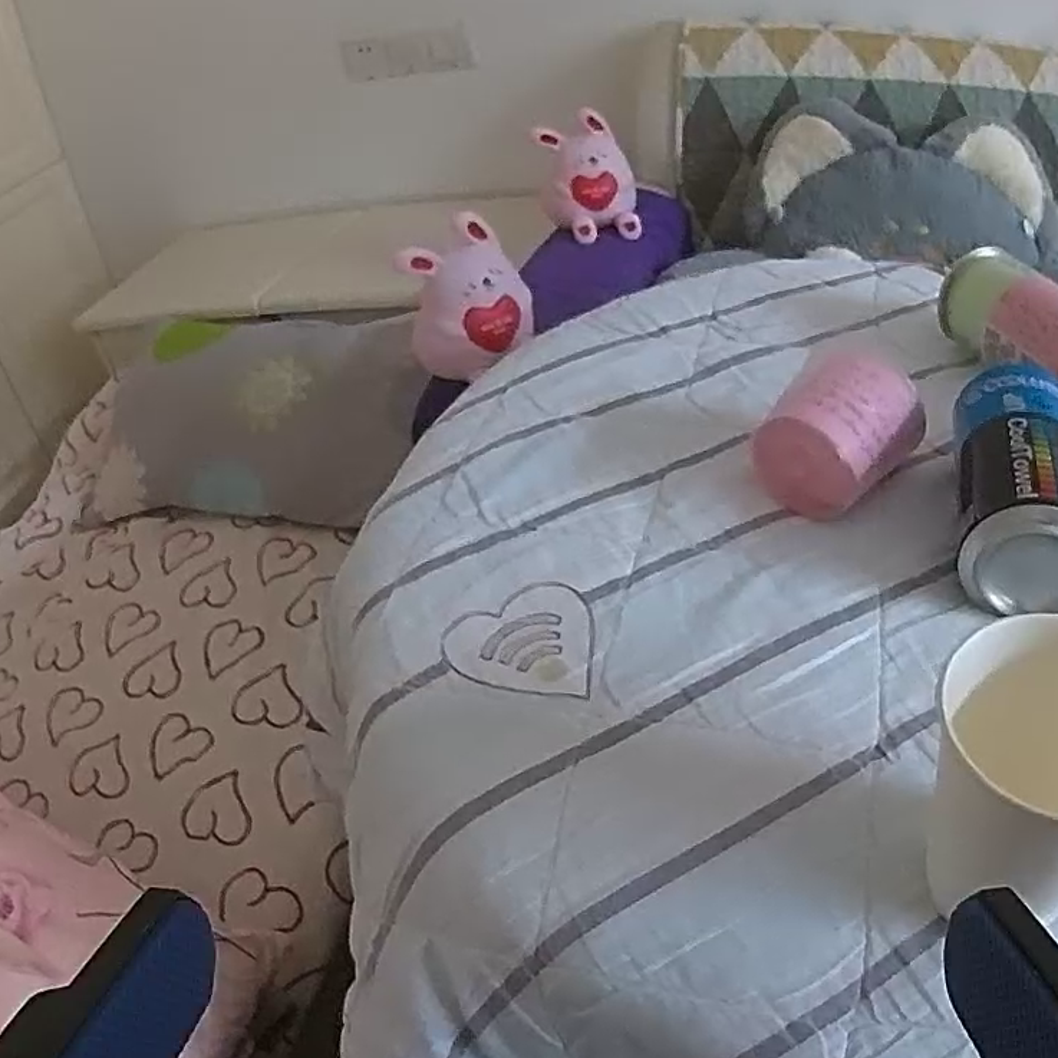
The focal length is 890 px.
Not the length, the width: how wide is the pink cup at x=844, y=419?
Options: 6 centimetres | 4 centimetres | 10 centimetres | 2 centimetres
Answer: 6 centimetres
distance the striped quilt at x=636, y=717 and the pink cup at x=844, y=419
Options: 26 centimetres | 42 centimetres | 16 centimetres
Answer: 16 centimetres
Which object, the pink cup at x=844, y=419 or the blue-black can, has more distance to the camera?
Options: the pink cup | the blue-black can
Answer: the pink cup
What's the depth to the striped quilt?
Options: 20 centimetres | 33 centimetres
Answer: 33 centimetres
